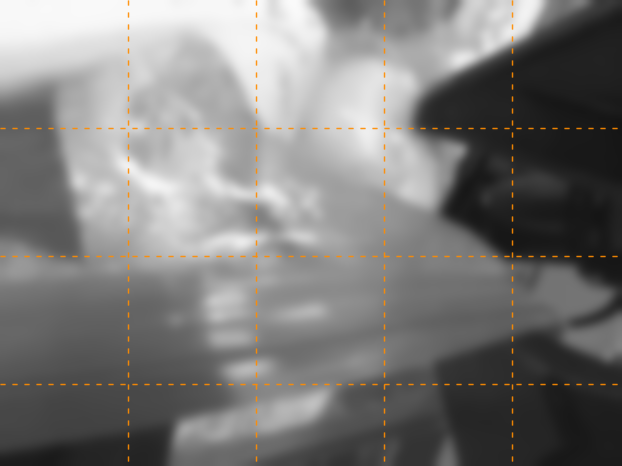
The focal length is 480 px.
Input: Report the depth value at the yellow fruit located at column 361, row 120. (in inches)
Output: 6.5
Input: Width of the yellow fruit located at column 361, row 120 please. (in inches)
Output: 2.0
